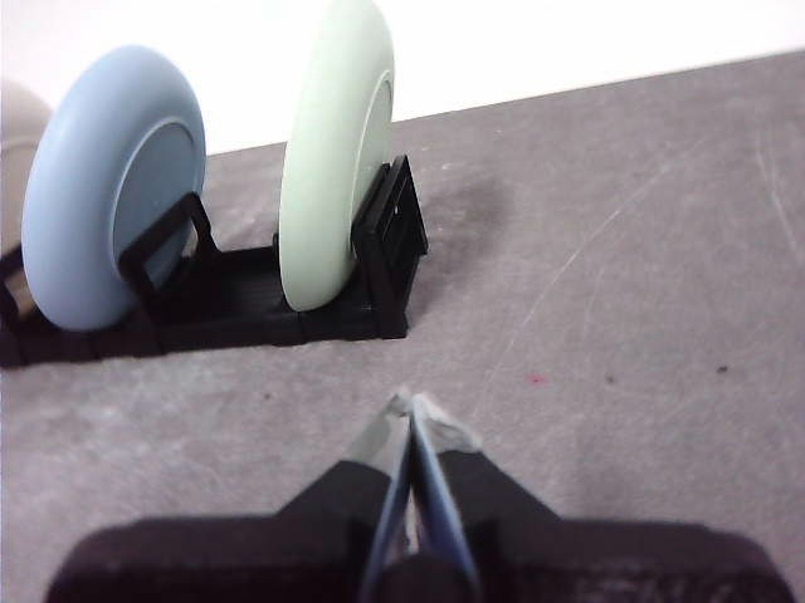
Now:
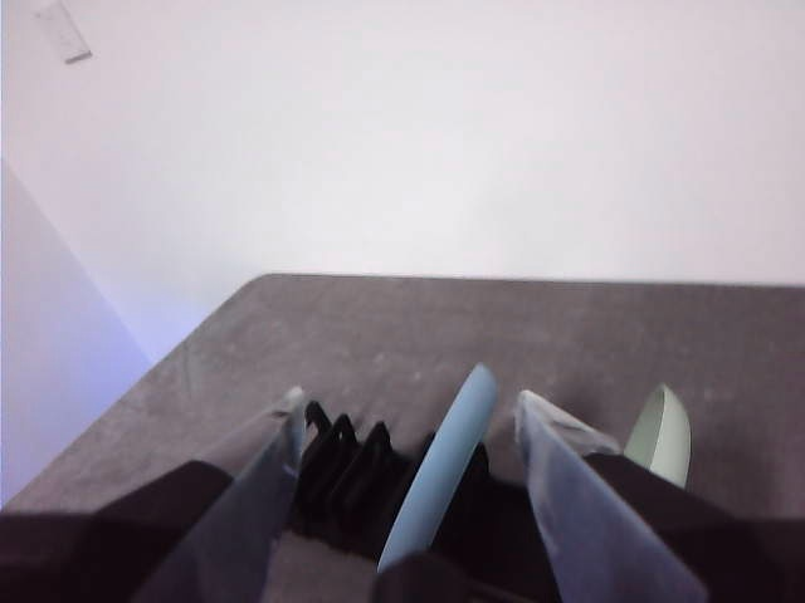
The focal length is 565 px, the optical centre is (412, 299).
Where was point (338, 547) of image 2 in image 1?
[12, 362]
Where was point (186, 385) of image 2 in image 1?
out of view
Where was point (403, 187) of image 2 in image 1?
[114, 41]
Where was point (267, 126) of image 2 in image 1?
out of view
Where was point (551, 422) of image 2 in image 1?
on the gripper
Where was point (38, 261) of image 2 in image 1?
out of view
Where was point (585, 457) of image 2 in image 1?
on the gripper
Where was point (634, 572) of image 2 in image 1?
on the gripper
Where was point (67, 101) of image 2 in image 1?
out of view
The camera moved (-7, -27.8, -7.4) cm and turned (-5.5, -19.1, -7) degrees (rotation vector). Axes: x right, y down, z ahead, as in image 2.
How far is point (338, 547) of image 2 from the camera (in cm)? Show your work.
Same point in image 1: (12, 362)
Lens distortion: small
Without the rotation = (12, 362) rotated by (5.5, 19.1, 7) degrees = (247, 271)
Disparity in y = 271 − 547 = -276 px
Pixels from centre = 271 − 299 = -28 px
Depth = (focal length × move down − pixels from centre × move ahead) / disparity = (565 × (-27.8) − (-28) × (-7.4)) / (-276) = (-15707 − 207.2) / (-276) = -15914.2 / (-276) = 57.7 cm
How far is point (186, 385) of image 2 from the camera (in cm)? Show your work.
Same point in image 1: out of view, so can't triangulate
Estimated depth ≈ 91.0 cm
